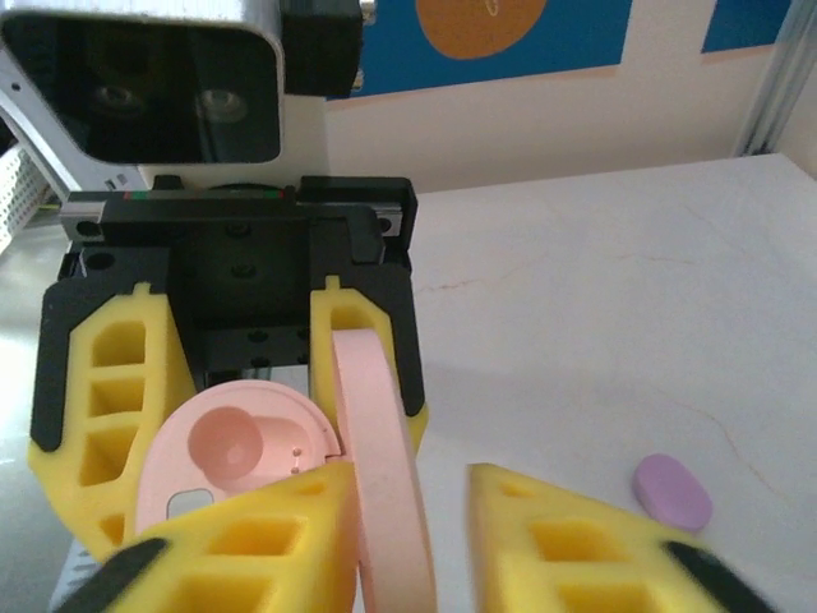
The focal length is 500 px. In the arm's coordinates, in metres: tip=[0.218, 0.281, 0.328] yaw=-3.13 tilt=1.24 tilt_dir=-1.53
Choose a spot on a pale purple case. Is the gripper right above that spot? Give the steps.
Pale purple case: at (670, 494)
Going straight down, the gripper lands at: (413, 485)
Offset right in the image ≈ 0.174 m
Offset up in the image ≈ 0.121 m
Image right, in the arm's axes = (cos(yaw), sin(yaw)) = (cos(-3.13), sin(-3.13)) = (-1.000, -0.012)
Image up, in the arm's axes = (-sin(yaw), cos(yaw)) = (0.012, -1.000)
Move = offset right * image right + offset up * image up = 0.174 * (-1.000, -0.012) + 0.121 * (0.012, -1.000) = (-0.173, -0.123) m
New position = tip + move = (0.218, 0.281) + (-0.173, -0.123) = (0.045, 0.158) m
Distance to move = sqrt((-0.173)^2 + (-0.123)^2) = 0.212 m
Lined up (within 0.02 m)? 0.212 >= 0.02, so no
